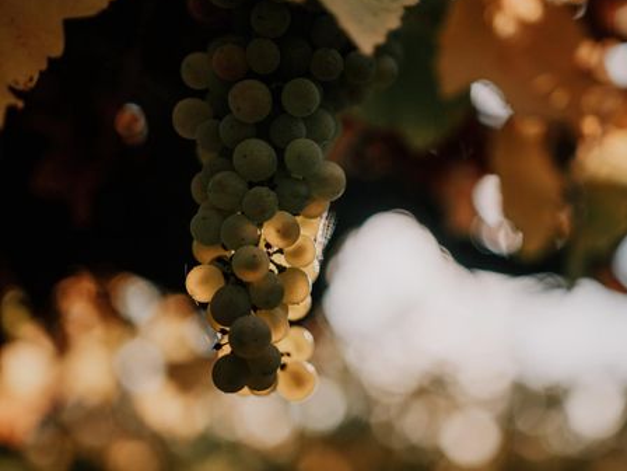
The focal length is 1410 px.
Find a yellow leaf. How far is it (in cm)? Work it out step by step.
Location: (529, 184)
Edge pixels: (515, 118), (543, 251)
Span in pixels = sqrt((543 - 515)**2 + (251 - 118)**2) = 136 px
Actual span ~ 7.1 cm
Depth = focal length * actual span / span in pixels = 1410 * 7.1 / 136 = 73.6 cm
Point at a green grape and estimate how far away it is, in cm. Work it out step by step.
Location: (249, 101)
Edge pixels: (233, 86), (266, 115)
Span in pixels = sqrt((266 - 233)**2 + (115 - 86)**2) = 44 px
Actual span ~ 1.6 cm
Depth = focal length * actual span / span in pixels = 1410 * 1.6 / 44 = 51.3 cm
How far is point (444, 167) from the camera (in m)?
0.93
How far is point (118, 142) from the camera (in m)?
0.80
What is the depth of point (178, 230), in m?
0.85
